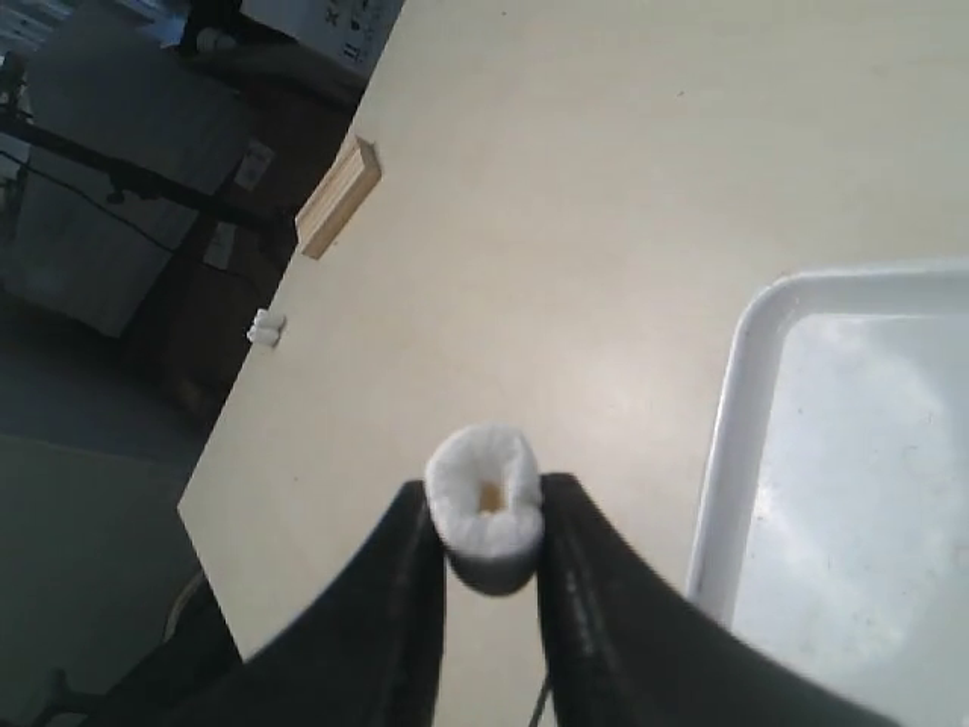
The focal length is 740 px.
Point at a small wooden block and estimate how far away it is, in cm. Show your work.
Pixel: (352, 177)
Edges: (302, 251), (372, 146)
Size in the image = sqrt((372 - 302)^2 + (251 - 146)^2) = 126 px
True size ≈ 11.6 cm
Depth = focal length * true size / size in the image = 740 * 11.6 / 126 = 68.1 cm
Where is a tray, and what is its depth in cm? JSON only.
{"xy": [833, 544], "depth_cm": 27.0}
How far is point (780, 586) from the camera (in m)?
0.280
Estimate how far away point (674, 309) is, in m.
0.359
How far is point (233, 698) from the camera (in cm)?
6.4
